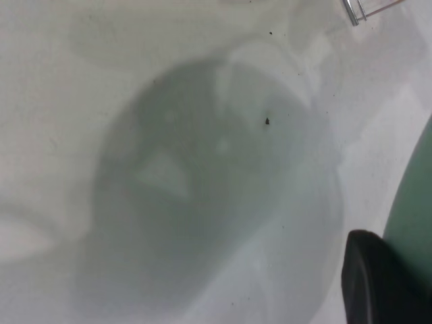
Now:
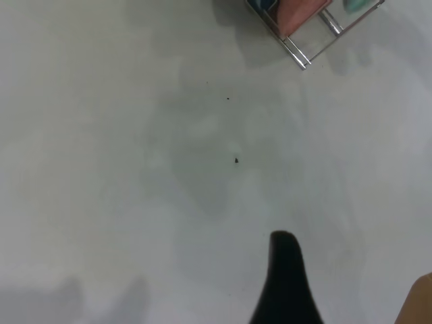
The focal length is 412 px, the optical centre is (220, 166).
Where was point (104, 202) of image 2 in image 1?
[85, 137]
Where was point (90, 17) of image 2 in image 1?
out of view
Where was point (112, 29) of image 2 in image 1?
out of view
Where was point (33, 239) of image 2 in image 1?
out of view
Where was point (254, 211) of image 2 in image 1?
[277, 192]
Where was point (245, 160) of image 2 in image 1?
[277, 121]
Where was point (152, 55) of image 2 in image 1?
out of view
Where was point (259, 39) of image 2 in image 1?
out of view
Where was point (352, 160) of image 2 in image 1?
[383, 151]
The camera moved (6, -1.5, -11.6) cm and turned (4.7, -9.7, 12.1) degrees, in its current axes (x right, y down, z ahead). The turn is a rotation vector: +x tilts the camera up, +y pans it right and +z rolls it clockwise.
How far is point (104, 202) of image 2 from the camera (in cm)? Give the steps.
In image 1: (85, 137)
Lens distortion: small
Corrected for the turn = (85, 137) rotated by (-4.7, 9.7, -12.1) degrees = (159, 192)
Shift in x = 159 - 104 = 55 px
Pixels from centre = 159 - 220 = -61 px
Depth = (focal length * move right - pixels from centre * move ahead) / shift = (412 * 6 - (-61) * (-11.6)) / 55 = (2472 - 707.6) / 55 = 1764.4 / 55 = 32.1 cm
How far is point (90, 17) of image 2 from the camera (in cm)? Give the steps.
In image 1: out of view, so can't triangulate
Depth by eye ≈ 37.0 cm
